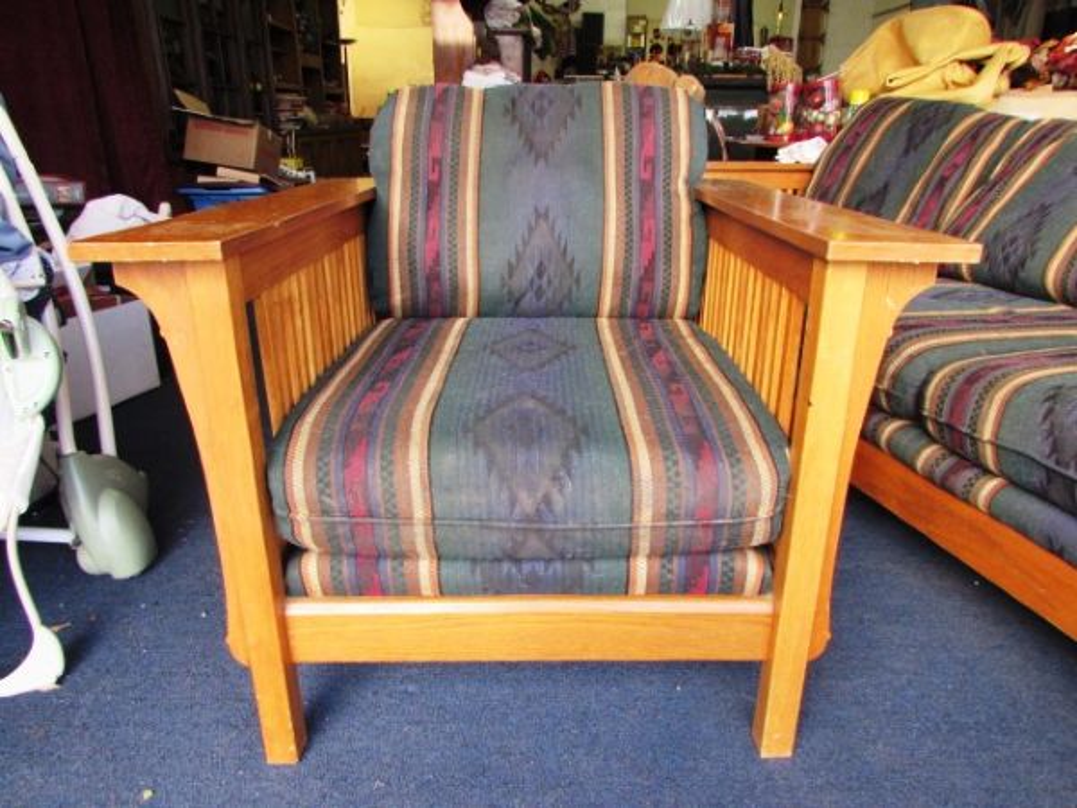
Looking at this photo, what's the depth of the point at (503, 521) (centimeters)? 106.4
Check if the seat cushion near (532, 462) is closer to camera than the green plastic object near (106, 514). Yes.
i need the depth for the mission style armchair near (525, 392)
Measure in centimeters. 116.3
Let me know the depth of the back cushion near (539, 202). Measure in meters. 1.452
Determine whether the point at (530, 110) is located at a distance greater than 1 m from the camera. Yes.
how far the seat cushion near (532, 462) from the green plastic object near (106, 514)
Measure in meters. 0.766
